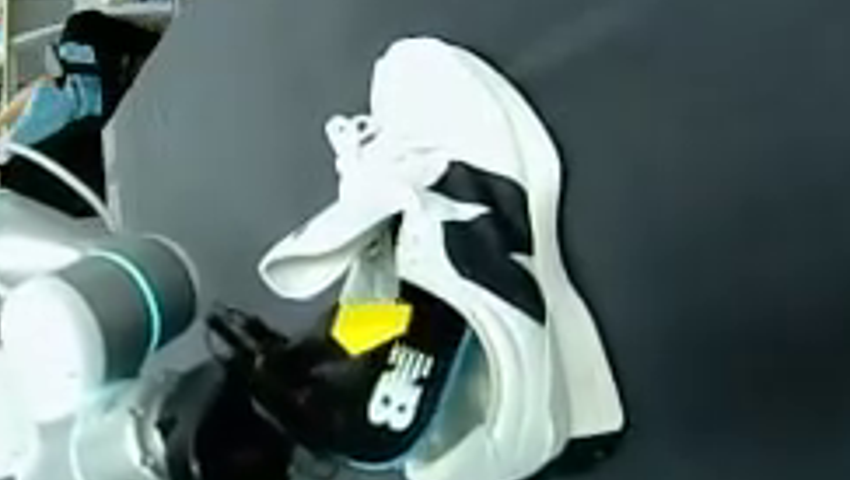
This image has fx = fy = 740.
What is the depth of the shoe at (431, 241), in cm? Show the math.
True size ≈ 23.6 cm
Opposite edges: (344, 120), (573, 438)
Size in the image = √((573 − 344)² + (438 − 120)²) = 392 px
Distance = focal length × true size / size in the image = 740 × 23.6 / 392 = 44.6 cm
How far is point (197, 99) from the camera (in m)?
0.893
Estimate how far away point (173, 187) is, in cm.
97.6
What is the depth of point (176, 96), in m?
0.966
